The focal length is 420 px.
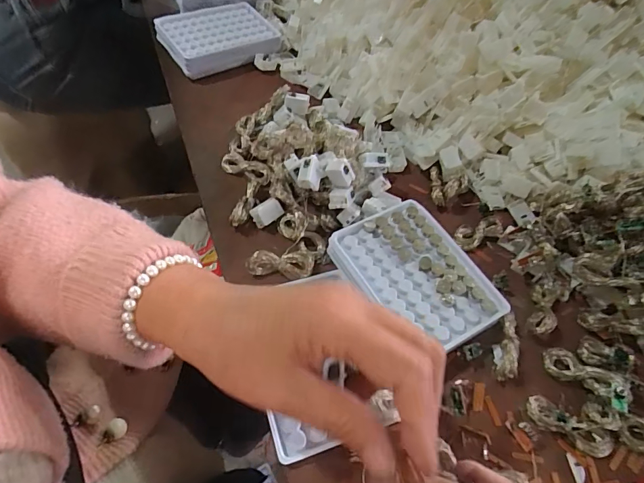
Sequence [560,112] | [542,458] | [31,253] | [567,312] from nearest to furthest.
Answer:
[31,253]
[542,458]
[567,312]
[560,112]

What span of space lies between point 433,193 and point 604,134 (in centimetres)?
17.6

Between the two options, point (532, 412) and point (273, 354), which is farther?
point (532, 412)

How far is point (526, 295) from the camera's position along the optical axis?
1.230ft

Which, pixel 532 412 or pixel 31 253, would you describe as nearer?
pixel 31 253

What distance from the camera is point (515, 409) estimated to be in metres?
0.32

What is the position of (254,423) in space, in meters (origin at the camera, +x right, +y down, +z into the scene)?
(-0.122, 0.328, 0.750)

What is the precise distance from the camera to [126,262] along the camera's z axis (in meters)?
0.23

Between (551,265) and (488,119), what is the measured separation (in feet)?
0.55

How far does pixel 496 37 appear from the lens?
458mm

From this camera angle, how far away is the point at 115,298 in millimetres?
225

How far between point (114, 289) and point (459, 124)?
0.38 meters

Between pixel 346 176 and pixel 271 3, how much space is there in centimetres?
36.7

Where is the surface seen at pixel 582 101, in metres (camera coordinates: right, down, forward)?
(0.275, -0.147, 0.438)

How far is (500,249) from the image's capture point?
1.346ft

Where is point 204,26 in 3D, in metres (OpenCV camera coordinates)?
(-0.152, -0.278, 0.537)

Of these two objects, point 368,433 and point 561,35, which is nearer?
point 368,433

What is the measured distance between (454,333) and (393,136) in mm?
250

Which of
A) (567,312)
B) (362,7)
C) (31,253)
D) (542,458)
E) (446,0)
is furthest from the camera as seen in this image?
(362,7)

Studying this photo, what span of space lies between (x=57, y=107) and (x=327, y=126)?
642 millimetres

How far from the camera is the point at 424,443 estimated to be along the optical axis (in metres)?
0.18

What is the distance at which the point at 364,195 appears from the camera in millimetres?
404

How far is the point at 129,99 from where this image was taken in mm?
905
